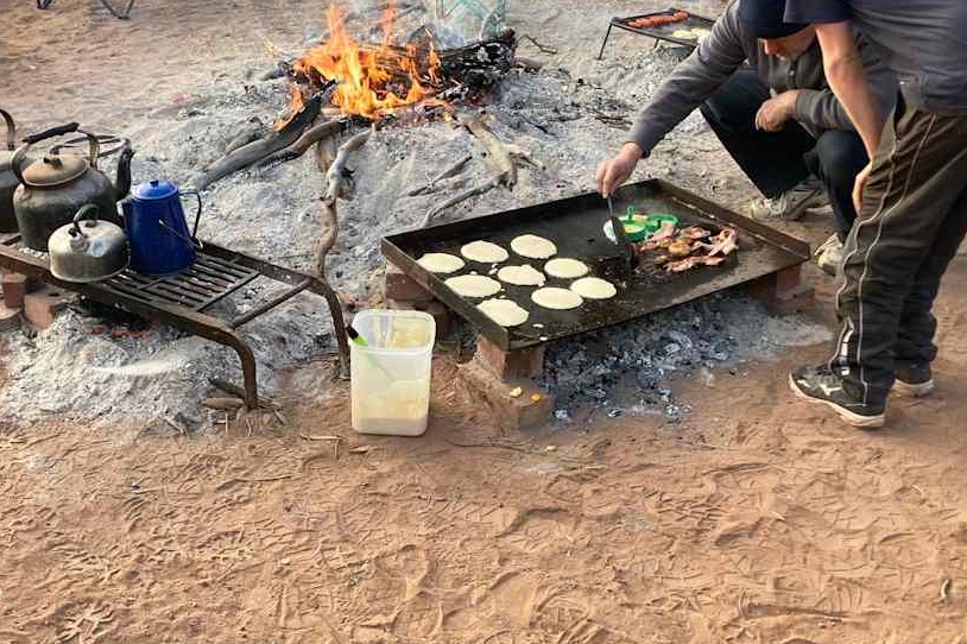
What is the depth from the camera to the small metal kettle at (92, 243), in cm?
357.2
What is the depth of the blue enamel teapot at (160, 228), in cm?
367.0
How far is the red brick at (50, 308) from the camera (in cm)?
396.1
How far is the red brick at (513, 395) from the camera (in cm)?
355.7
